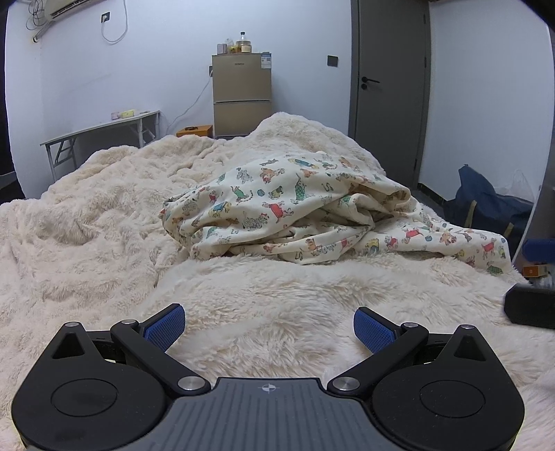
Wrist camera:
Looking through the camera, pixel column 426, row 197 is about 189.6 cm away.
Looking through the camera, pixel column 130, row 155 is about 91.0 cm away.
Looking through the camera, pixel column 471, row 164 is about 129.1 cm away.
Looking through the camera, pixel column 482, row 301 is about 16.8 cm away.
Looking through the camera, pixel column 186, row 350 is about 12.9 cm away.
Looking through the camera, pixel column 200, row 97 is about 167.4 cm away.
